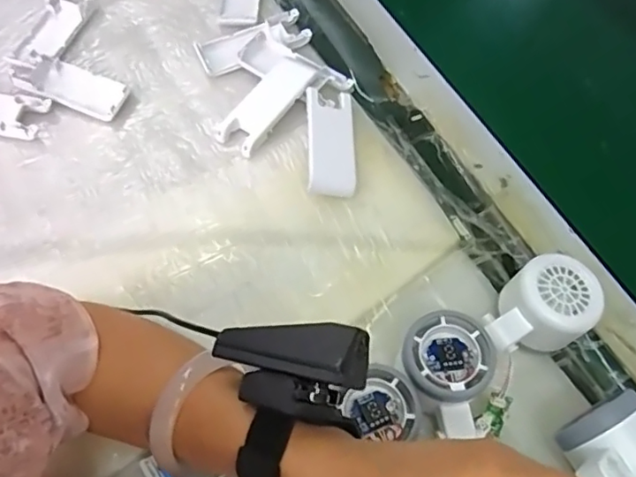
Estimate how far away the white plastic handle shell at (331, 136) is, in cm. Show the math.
Edges: (340, 92), (342, 197)
Physical size ≈ 8.8 cm
Size in pixels = √((342 − 340)² + (197 − 92)²) = 105 px
Focal length ≈ 570 px
Depth = focal length × physical size ÷ size in pixels = 570 × 8.8 ÷ 105 = 47.8 cm
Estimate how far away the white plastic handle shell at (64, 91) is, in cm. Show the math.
Edges: (11, 63), (122, 105)
Physical size ≈ 10.6 cm
Size in pixels = √((122 − 11)² + (105 − 63)²) = 119 px
Depth = focal length × physical size ÷ size in pixels = 570 × 10.6 ÷ 119 = 50.8 cm
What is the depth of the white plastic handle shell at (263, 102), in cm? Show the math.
Edges: (298, 61), (221, 143)
Physical size ≈ 9.7 cm
Size in pixels = √((298 − 221)² + (143 − 61)²) = 112 px
Depth = focal length × physical size ÷ size in pixels = 570 × 9.7 ÷ 112 = 49.4 cm
